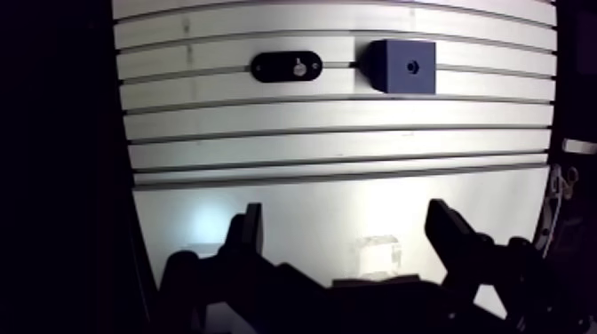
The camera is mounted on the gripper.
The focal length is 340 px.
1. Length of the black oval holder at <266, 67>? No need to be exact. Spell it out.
One hundred seven millimetres.
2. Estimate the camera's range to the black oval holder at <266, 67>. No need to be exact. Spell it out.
Four hundred seventy-eight millimetres.
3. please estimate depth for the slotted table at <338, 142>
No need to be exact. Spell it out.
Five hundred twenty-nine millimetres.
